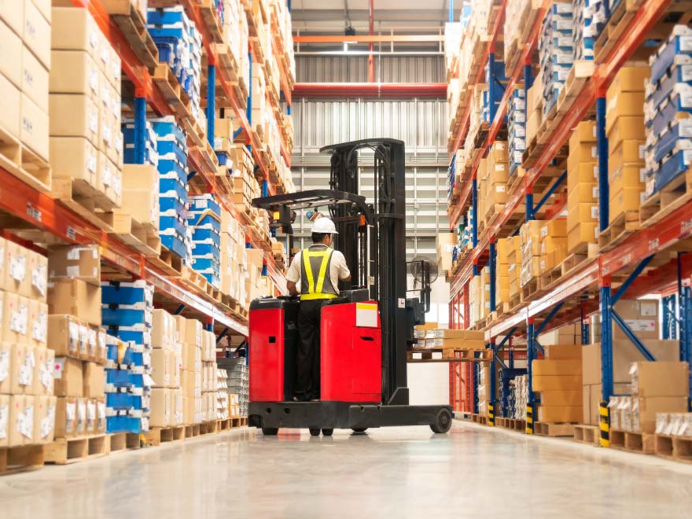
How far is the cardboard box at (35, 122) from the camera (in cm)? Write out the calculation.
Endpoints: (20, 94), (47, 159)
Real span ≈ 38.4 cm
Span in the image = √((47 - 20)² + (159 - 94)²) = 70 px
Focal length ≈ 1110 px
Distance = focal length × real span / span in the image = 1110 × 38.4 / 70 = 608.9 cm
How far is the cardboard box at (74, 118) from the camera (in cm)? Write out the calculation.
Endpoints: (49, 119), (100, 119)
Real span ≈ 30.6 cm
Span in the image = 100 - 49 = 51 px
Distance = focal length × real span / span in the image = 1110 × 30.6 / 51 = 666.0 cm
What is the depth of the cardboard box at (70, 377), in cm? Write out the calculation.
Endpoints: (69, 358), (69, 396)
Real span ≈ 23.2 cm
Span in the image = 396 - 358 = 38 px
Distance = focal length × real span / span in the image = 1110 × 23.2 / 38 = 677.7 cm
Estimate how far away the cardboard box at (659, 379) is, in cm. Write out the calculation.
Endpoints: (630, 379), (689, 379)
Real span ≈ 41.4 cm
Span in the image = 689 - 630 = 59 px
Distance = focal length × real span / span in the image = 1110 × 41.4 / 59 = 778.9 cm
